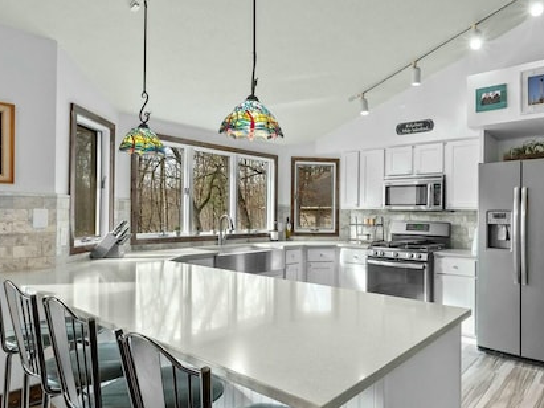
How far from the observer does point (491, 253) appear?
3410 mm

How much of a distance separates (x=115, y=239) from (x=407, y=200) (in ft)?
10.0

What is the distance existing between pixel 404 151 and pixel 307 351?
13.2 feet

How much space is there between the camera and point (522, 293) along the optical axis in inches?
125

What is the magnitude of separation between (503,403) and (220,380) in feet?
6.83

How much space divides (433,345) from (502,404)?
1.73 m

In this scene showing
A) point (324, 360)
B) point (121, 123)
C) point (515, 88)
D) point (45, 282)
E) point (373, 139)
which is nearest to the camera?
point (324, 360)

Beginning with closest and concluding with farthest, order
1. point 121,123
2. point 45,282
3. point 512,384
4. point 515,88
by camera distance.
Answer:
point 45,282
point 512,384
point 515,88
point 121,123

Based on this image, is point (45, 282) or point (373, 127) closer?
point (45, 282)

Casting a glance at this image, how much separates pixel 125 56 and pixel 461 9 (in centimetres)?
278

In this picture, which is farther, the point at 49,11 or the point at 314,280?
the point at 314,280

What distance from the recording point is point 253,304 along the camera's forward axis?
5.56ft

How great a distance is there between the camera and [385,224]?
16.7ft

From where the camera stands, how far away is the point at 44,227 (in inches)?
115

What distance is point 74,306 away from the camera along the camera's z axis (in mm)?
1711

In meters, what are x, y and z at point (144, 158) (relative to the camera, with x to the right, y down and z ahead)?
(-1.26, -0.46, 4.28)

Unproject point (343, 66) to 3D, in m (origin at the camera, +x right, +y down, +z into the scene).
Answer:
(0.72, -1.36, 3.97)

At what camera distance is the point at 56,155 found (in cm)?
302

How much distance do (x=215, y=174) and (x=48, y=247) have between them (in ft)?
7.71

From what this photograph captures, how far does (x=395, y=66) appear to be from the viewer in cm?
416

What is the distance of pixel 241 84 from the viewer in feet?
12.6

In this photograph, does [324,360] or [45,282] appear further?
[45,282]

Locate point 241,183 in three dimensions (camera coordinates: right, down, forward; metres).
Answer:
(-0.37, -0.26, 5.31)
